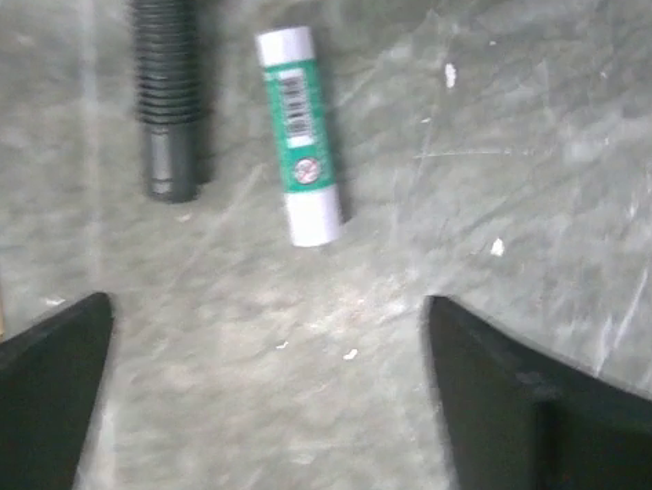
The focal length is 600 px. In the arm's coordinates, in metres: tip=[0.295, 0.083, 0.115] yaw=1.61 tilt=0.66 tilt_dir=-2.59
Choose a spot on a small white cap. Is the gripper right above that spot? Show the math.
Small white cap: pixel (314, 206)
Going straight down, the gripper lands at: (372, 204)
Offset right in the picture ≈ -0.019 m
Offset up in the picture ≈ 0.002 m
Picture right, in the arm's axes = (cos(yaw), sin(yaw)) = (cos(1.61), sin(1.61)) = (-0.039, 0.999)
Picture up, in the arm's axes = (-sin(yaw), cos(yaw)) = (-0.999, -0.039)
Move = offset right × picture right + offset up × picture up = -0.019 × (-0.039, 0.999) + 0.002 × (-0.999, -0.039) = (-0.001, -0.019) m
New position = tip + move = (0.295, 0.083) + (-0.001, -0.019) = (0.294, 0.064) m
Distance to move = √((-0.001)² + (-0.019)²) = 0.019 m
Lined up (within 0.02 m)? 0.019 < 0.02, so yes
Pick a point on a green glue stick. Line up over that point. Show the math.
Green glue stick: pixel (286, 46)
Going straight down, the gripper lands at: (372, 204)
Offset right in the picture ≈ -0.030 m
Offset up in the picture ≈ 0.061 m
Picture right, in the arm's axes = (cos(yaw), sin(yaw)) = (cos(1.61), sin(1.61)) = (-0.039, 0.999)
Picture up, in the arm's axes = (-sin(yaw), cos(yaw)) = (-0.999, -0.039)
Move = offset right × picture right + offset up × picture up = -0.030 × (-0.039, 0.999) + 0.061 × (-0.999, -0.039) = (-0.060, -0.032) m
New position = tip + move = (0.295, 0.083) + (-0.060, -0.032) = (0.235, 0.051) m
Distance to move = √((-0.060)² + (-0.032)²) = 0.068 m
Lined up to begin with (within 0.02 m)? 0.068 ≥ 0.02, so no
